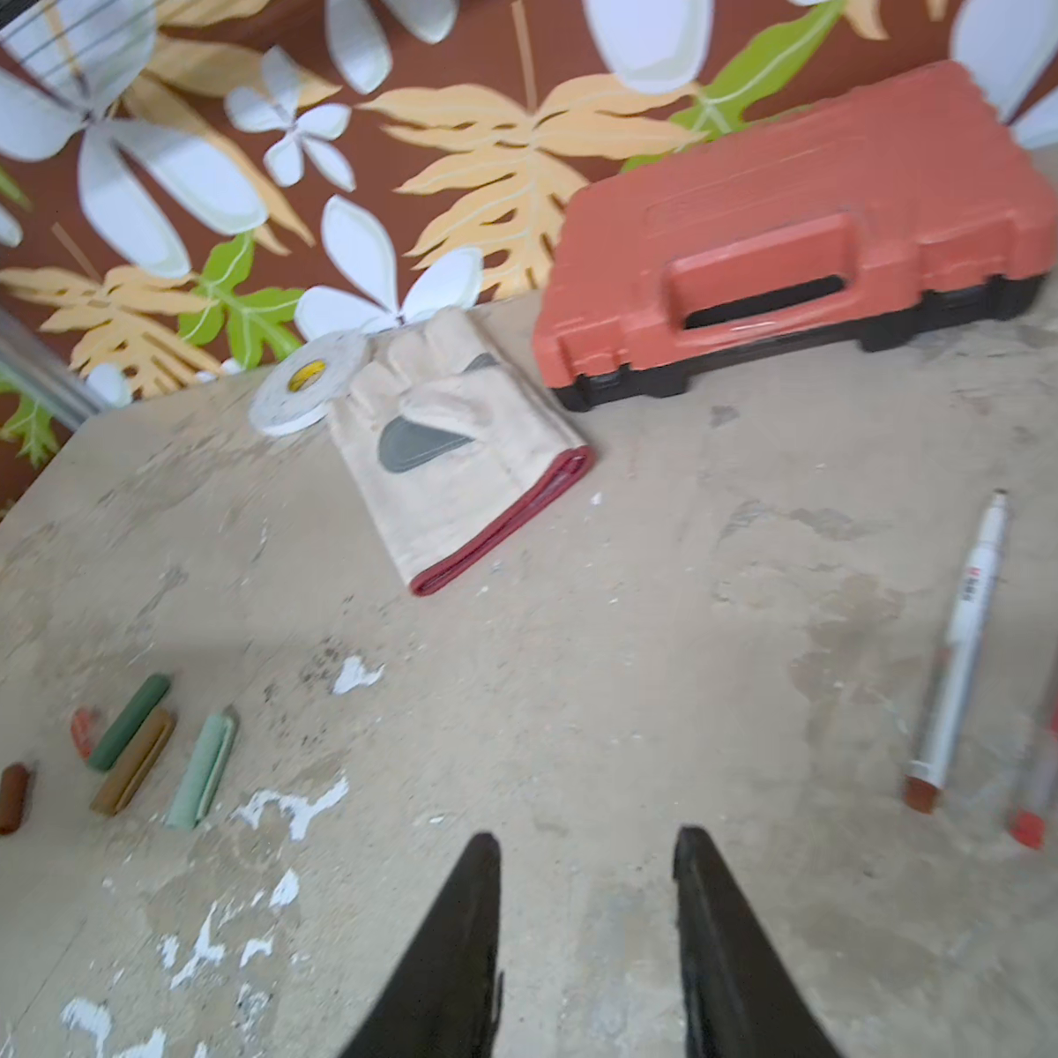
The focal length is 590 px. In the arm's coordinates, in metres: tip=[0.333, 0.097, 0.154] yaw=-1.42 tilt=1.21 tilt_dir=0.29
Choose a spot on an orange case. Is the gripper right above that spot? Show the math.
Orange case: at (800, 229)
Going straight down, the gripper lands at: (736, 982)
Offset right in the picture ≈ 0.095 m
Offset up in the picture ≈ 0.298 m
Picture right, in the arm's axes = (cos(yaw), sin(yaw)) = (cos(-1.42), sin(-1.42)) = (0.150, -0.989)
Picture up, in the arm's axes = (-sin(yaw), cos(yaw)) = (0.989, 0.150)
Move = offset right × picture right + offset up × picture up = 0.095 × (0.150, -0.989) + 0.298 × (0.989, 0.150) = (0.309, -0.049) m
Target = tip + move = (0.333, 0.097) + (0.309, -0.049) = (0.642, 0.048) m
Distance to move = √(0.309² + (-0.049)²) = 0.313 m
Lined up (within 0.02 m)? 0.313 ≥ 0.02, so no
